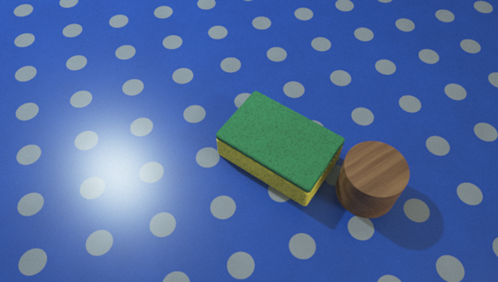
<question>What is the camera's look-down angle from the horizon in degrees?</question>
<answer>57 degrees</answer>
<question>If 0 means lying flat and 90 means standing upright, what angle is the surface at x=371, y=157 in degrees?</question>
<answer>0 degrees</answer>
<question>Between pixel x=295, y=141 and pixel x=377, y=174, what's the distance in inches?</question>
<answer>2.7 inches</answer>
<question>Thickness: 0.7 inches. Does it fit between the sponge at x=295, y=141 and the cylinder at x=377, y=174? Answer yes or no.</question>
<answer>No</answer>
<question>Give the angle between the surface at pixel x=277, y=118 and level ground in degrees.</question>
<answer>0 degrees</answer>
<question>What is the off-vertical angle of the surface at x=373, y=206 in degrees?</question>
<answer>0 degrees</answer>
